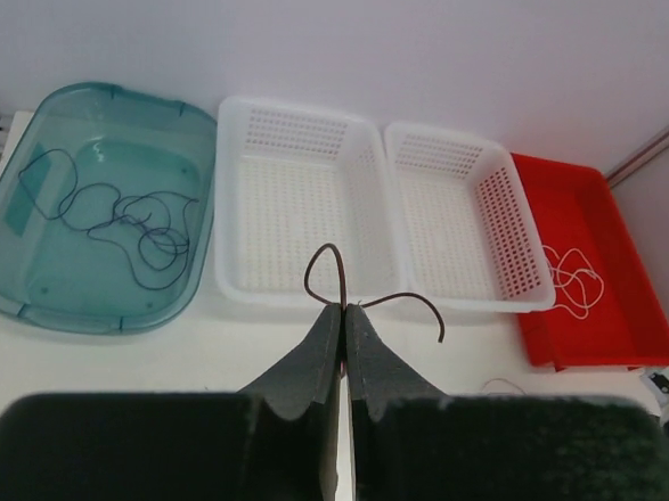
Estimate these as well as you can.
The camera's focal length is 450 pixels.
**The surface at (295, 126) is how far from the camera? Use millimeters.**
The surface at (295, 126) lies at roughly 757 mm from the camera.

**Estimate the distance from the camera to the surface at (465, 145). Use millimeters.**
Seen from the camera, the surface at (465, 145) lies at a depth of 848 mm.

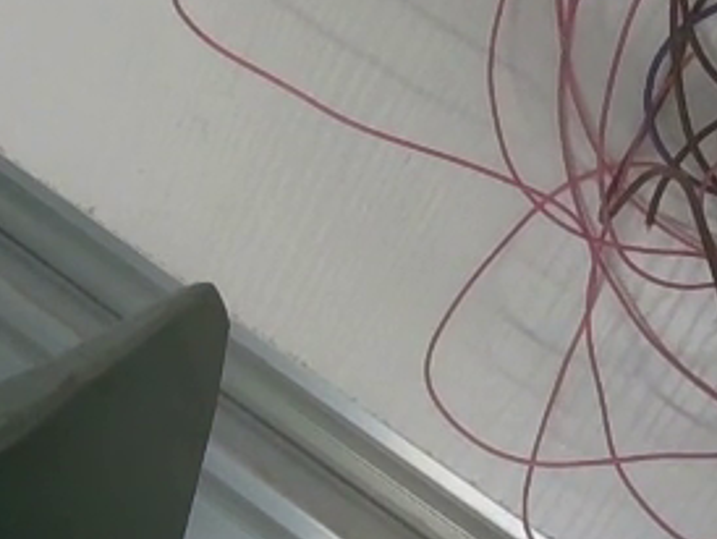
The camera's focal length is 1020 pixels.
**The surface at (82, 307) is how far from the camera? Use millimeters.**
The surface at (82, 307) lies at roughly 335 mm from the camera.

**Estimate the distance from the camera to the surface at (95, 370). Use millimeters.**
Seen from the camera, the surface at (95, 370) lies at a depth of 115 mm.

